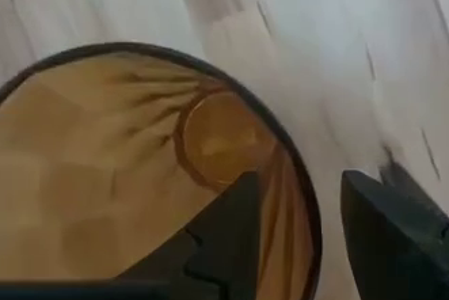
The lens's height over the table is 25.3 cm.
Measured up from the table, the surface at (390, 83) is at 0.0 cm.
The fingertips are 14.5 cm off the table.
